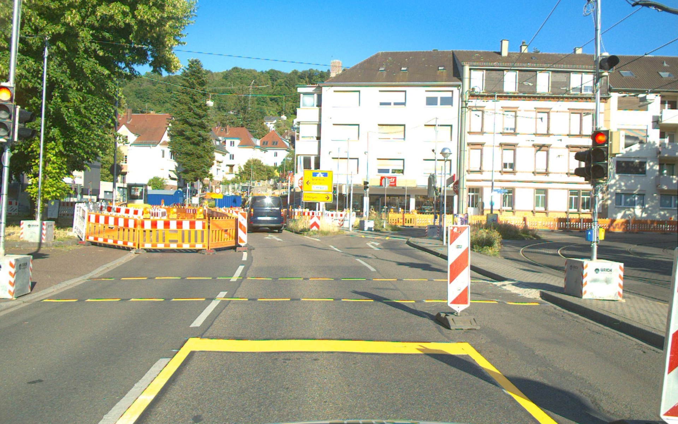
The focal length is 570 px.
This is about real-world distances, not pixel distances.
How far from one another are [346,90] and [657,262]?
3719cm

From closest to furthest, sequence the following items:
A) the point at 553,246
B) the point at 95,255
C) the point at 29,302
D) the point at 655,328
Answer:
1. the point at 655,328
2. the point at 29,302
3. the point at 95,255
4. the point at 553,246

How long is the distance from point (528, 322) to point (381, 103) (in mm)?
50264

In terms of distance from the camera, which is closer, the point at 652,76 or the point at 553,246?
the point at 553,246

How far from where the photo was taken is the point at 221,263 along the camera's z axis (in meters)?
15.0

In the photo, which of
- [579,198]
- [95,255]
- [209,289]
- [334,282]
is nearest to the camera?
[209,289]

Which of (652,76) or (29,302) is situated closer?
(29,302)

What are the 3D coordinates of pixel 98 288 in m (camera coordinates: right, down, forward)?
(-4.56, 1.42, 10.58)

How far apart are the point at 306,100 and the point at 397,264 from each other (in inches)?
1617

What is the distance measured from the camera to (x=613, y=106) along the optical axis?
51.2 meters

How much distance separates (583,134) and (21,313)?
5081 cm

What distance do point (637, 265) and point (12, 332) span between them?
17.1 meters

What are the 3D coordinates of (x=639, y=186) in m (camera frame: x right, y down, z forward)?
(26.42, -1.93, 51.13)

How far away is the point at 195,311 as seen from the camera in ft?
26.9

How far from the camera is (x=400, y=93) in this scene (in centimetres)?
5223

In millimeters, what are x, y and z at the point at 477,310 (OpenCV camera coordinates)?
(2005, 1457, 8581)

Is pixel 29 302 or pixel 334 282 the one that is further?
pixel 334 282

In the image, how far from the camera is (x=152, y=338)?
653 cm

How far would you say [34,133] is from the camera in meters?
9.65

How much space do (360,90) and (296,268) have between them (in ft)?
133

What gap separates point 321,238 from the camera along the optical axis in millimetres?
26966

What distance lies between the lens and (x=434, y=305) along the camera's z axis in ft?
29.7

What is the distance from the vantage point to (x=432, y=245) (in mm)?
22057
